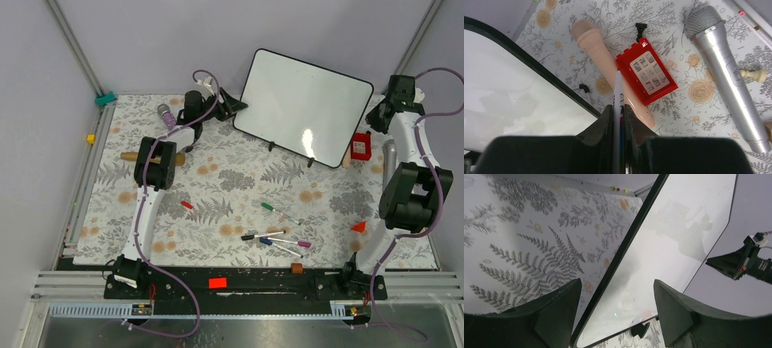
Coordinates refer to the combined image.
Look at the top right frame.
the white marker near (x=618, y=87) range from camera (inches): 5.5
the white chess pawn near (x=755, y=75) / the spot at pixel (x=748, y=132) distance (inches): 3.4
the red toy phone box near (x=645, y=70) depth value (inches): 11.5
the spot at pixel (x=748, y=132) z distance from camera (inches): 9.2
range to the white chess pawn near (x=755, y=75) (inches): 9.0
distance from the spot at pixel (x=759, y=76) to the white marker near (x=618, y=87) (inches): 8.6
